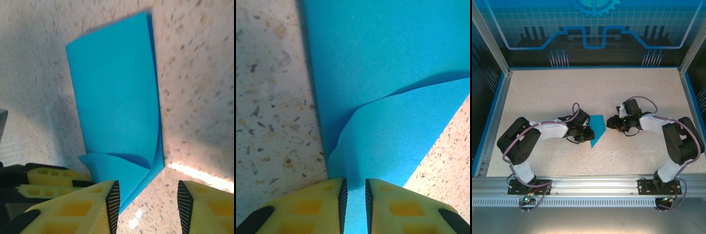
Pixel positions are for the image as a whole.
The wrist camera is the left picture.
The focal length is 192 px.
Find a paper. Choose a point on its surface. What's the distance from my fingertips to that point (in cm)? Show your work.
Where the fingertips would meet: at (148, 190), depth: about 9.3 cm
Paper: at (116, 97), depth: about 14.6 cm
Ahead = object depth - fingertip depth = 14.6 - 9.3 = 5.3 cm
Right of the fingertips: about -2.4 cm
Down from the fingertips: about -5.1 cm
Distance = sqrt(ahead^2 + right^2 + down^2) = sqrt(5.3^2 + (-2.4)^2 + (-5.1)^2) = 7.7 cm
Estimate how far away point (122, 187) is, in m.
0.15
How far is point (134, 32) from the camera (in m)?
0.12
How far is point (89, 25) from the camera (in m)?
0.16
